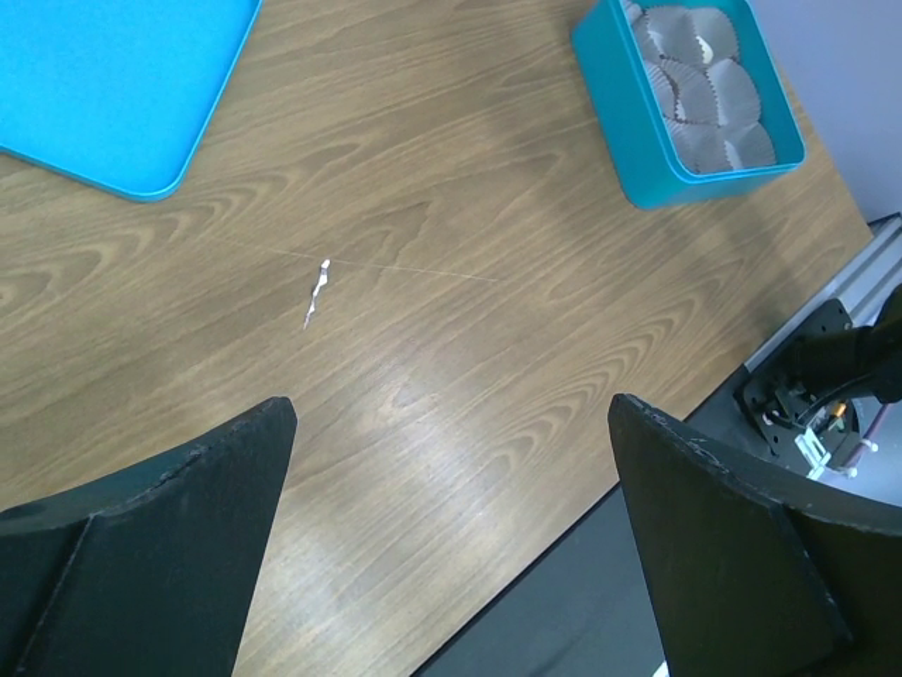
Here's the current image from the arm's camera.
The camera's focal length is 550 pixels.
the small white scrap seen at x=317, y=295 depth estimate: 35.2 cm.
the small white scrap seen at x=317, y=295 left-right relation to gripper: Left.
